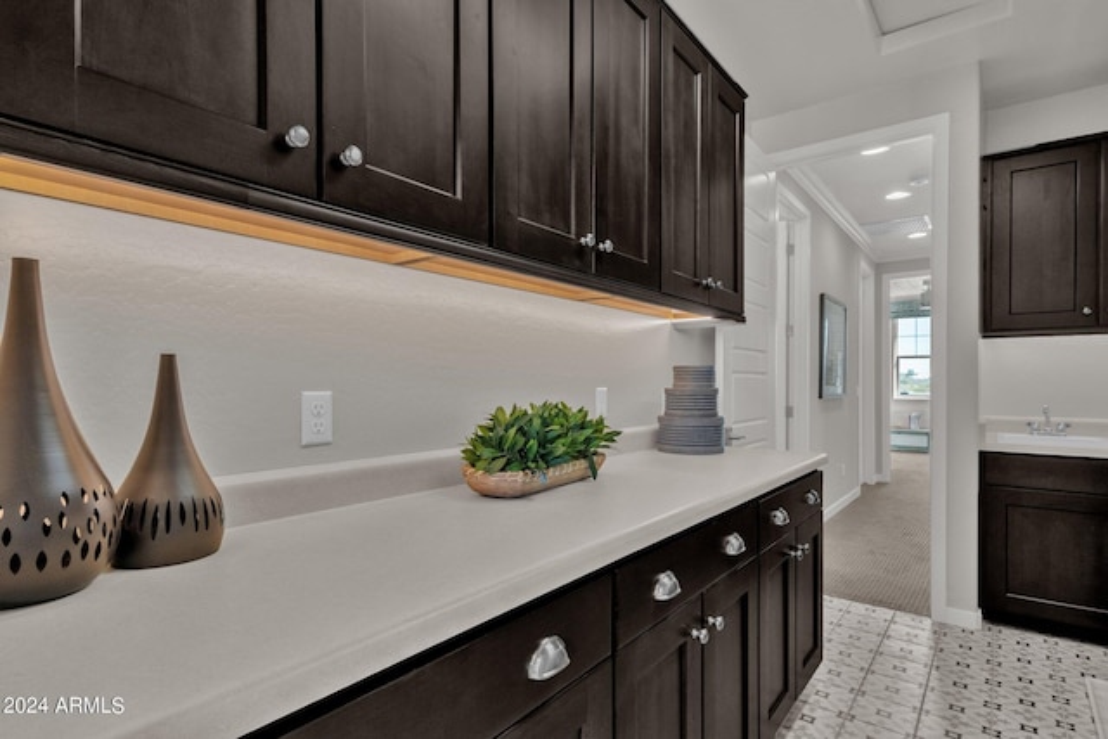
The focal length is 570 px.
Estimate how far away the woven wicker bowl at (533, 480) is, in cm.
129.1
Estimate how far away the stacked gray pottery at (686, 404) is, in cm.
210.7
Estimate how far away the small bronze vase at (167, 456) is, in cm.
81.2
